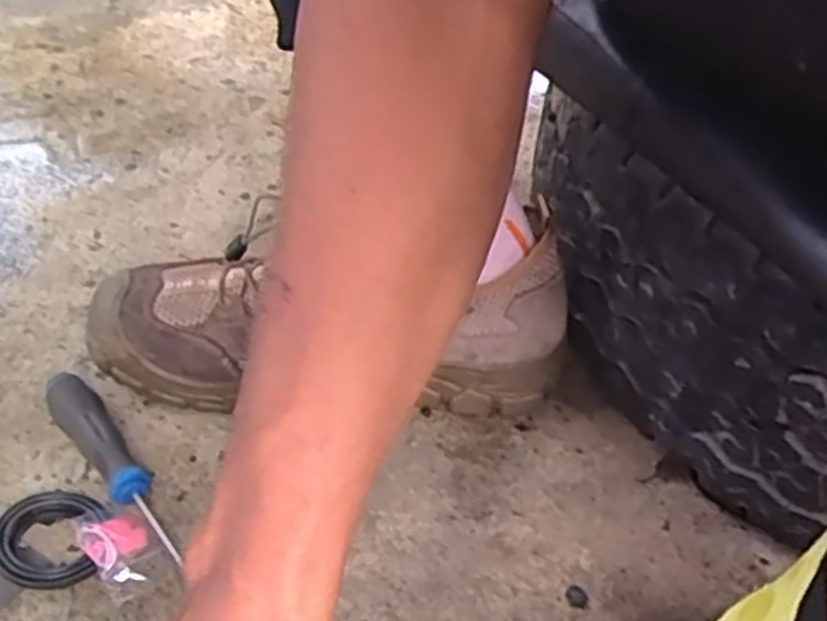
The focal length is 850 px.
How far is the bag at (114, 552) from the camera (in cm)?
44.1
